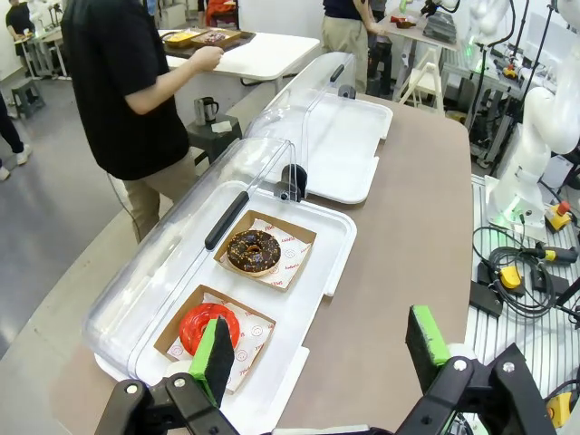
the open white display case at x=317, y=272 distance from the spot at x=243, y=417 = 0.27 m
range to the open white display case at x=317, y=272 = 0.56 m
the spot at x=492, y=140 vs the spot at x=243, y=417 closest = the spot at x=243, y=417
